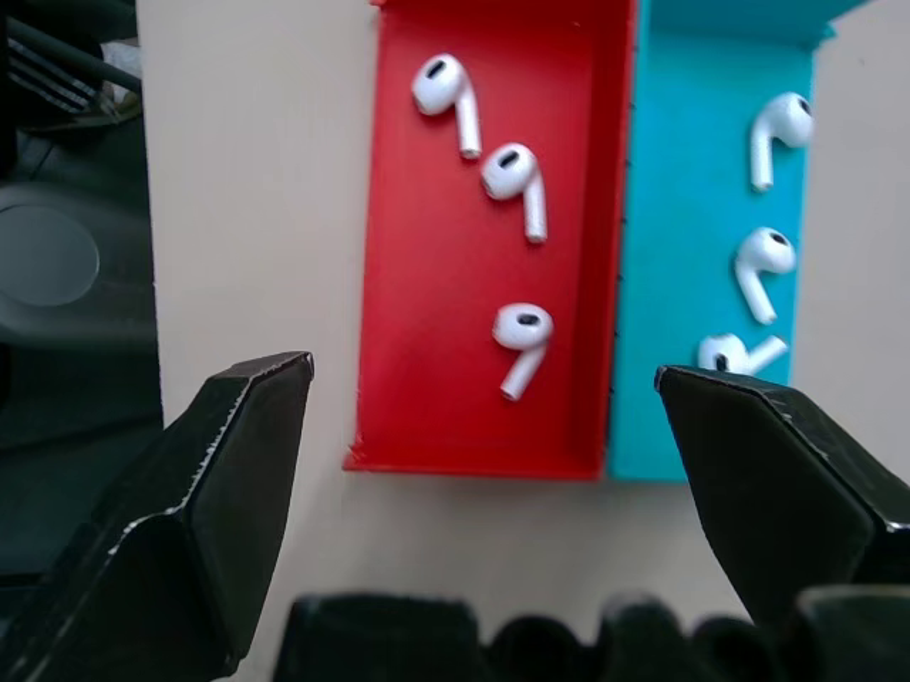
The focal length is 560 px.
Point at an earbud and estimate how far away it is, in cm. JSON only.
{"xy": [522, 327], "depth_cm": 17.4}
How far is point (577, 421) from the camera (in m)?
0.177
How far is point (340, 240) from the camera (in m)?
0.185
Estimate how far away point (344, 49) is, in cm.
18.3
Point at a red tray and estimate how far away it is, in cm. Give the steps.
Position in the image: (450, 256)
Opposite edges: (369, 226), (617, 243)
Apparent size = √((617 − 369)² + (243 − 226)²) = 249 px
Actual size ≈ 7.8 cm
Depth = focal length × actual size / apparent size = 560 × 7.8 / 249 = 17.5 cm
